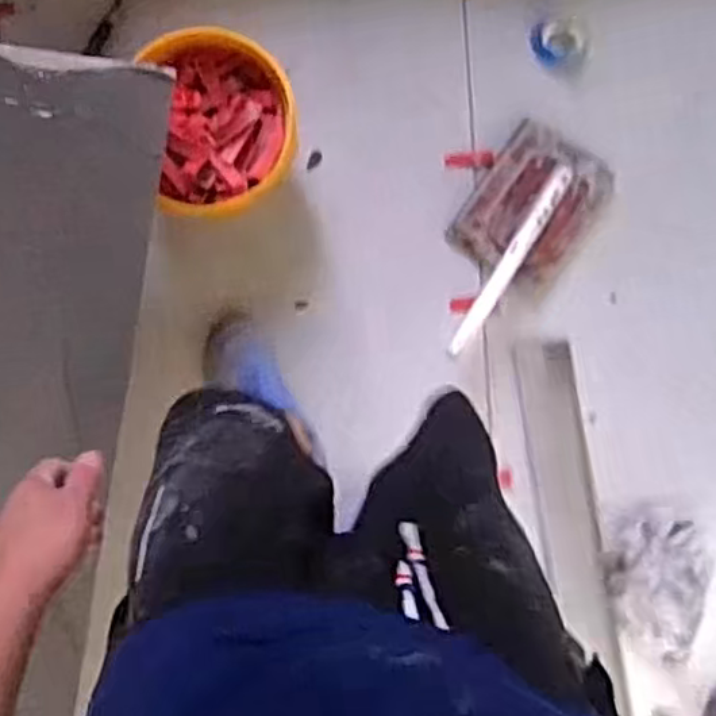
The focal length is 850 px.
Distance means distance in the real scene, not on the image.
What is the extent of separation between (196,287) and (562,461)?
61.9 cm

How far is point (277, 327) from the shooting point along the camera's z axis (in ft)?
4.504

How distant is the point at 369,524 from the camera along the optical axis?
86.3cm

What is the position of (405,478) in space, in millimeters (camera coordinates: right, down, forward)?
(38, 113, 904)

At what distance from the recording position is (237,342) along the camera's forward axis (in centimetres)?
136.1

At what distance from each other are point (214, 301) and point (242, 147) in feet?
1.007

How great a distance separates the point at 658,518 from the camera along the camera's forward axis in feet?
4.769

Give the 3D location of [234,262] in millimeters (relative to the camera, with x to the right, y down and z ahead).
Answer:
(-200, -155, 1332)

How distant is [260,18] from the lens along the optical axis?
1.314 meters

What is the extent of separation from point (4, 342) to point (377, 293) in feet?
2.069

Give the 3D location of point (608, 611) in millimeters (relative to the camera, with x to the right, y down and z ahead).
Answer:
(354, 362, 1465)

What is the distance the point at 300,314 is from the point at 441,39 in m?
0.487

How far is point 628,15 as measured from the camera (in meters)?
1.407

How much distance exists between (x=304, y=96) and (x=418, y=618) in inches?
37.91

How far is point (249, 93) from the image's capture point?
1.124m

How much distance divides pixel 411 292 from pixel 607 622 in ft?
1.865

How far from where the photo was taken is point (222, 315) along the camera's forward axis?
134.6cm

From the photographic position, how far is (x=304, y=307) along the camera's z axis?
137.4cm
